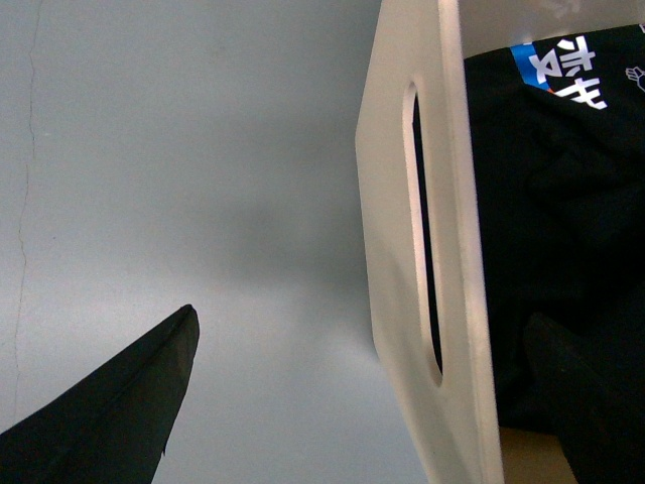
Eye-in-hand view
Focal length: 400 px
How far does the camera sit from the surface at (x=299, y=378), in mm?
270
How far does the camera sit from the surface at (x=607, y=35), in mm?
237
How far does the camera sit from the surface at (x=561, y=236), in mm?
241
